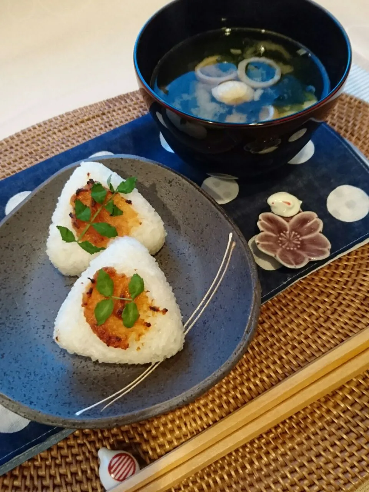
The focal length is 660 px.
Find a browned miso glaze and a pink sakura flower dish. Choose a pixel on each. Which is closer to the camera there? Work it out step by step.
Browned miso glaze: at (114, 321), depth ≈ 31.4 cm
Pink sakura flower dish: at (292, 238), depth ≈ 35.1 cm
Compare the depths: 31.4 < 35.1
Closer: browned miso glaze
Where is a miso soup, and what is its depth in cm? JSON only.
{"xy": [240, 76], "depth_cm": 37.5}
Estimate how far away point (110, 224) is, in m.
0.34
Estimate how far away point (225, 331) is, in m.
0.32
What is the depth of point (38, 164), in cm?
39.9
